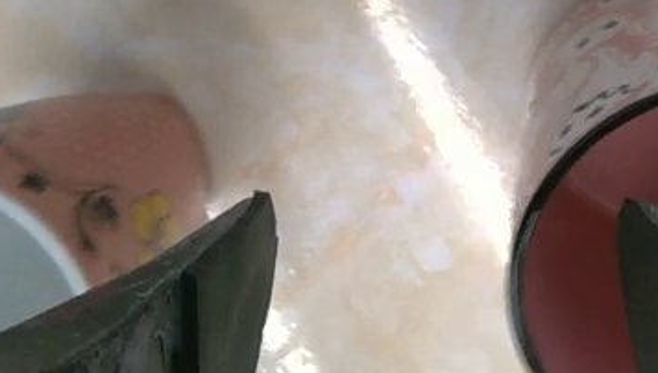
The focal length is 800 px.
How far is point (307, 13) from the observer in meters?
0.265

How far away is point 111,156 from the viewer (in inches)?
9.01

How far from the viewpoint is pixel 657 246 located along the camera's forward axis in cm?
11.6

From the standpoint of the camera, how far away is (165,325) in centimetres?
9.9

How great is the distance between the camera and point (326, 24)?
265mm

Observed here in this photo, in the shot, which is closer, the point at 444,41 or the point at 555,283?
the point at 555,283

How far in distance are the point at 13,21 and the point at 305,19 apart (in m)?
0.104

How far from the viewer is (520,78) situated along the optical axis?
25.5cm

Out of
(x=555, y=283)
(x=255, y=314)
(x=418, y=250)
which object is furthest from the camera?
(x=418, y=250)

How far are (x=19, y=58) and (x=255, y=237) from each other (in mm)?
194

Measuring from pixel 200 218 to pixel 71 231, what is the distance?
8.0 centimetres

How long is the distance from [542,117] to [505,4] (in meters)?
0.084

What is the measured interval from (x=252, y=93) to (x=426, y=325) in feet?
0.349

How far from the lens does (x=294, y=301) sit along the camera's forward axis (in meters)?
0.311

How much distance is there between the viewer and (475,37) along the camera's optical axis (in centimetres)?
25.4

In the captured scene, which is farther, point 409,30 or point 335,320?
point 335,320

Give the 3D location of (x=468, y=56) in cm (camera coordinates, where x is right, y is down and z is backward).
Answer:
(4.6, -4.3, -25.7)

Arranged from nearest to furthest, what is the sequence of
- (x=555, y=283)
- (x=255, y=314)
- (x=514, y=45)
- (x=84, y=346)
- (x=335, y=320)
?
(x=84, y=346) < (x=255, y=314) < (x=555, y=283) < (x=514, y=45) < (x=335, y=320)

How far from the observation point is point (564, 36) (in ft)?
0.735

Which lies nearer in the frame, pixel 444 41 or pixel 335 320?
pixel 444 41

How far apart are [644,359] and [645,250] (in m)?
0.018

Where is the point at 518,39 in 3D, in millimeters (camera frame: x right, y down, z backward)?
(61, -47, -250)

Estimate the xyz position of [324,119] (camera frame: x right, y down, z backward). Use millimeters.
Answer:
(-1, -23, -278)
